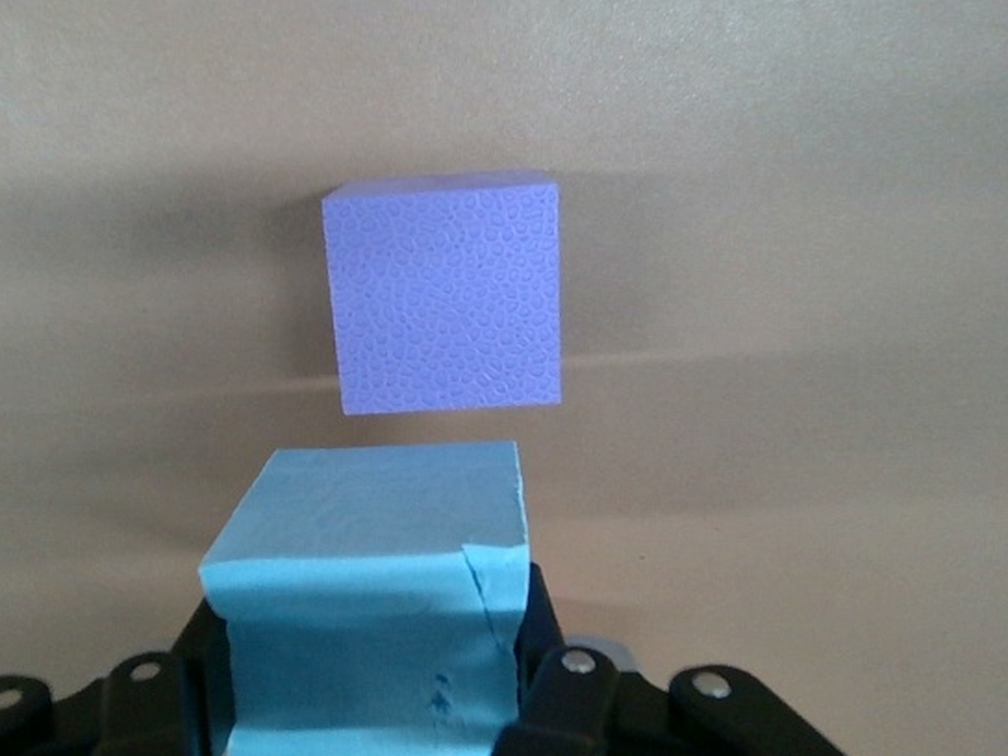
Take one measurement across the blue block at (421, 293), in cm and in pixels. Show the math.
Real span ~ 5.9 cm
Edges: (332, 299), (557, 285)
Span in the image = sqrt((557 - 332)**2 + (299 - 285)**2) = 225 px
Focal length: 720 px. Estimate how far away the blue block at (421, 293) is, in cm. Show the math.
Distance = focal length * real span / span in the image = 720 * 5.9 / 225 = 18.9 cm
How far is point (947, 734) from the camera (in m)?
0.30
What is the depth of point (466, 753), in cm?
14.0
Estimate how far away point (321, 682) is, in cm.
13.8
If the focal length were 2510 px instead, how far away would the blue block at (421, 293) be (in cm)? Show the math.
Distance = focal length * real span / span in the image = 2510 * 5.9 / 225 = 65.8 cm
